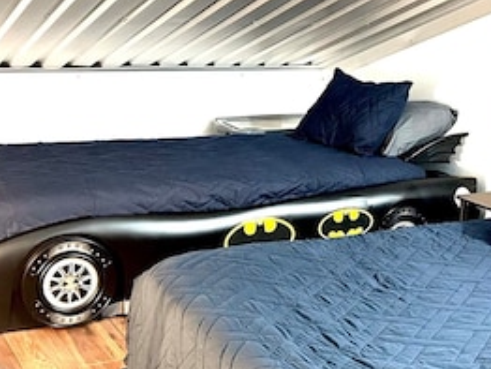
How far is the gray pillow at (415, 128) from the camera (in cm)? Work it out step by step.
Edges: (428, 100), (398, 157)
True span ≈ 30.5 cm
Span in pixels = √((428 − 398)² + (157 − 100)²) = 64 px
Focal length ≈ 970 px
Distance from the camera = focal length × true span / span in pixels = 970 × 30.5 / 64 = 462.3 cm
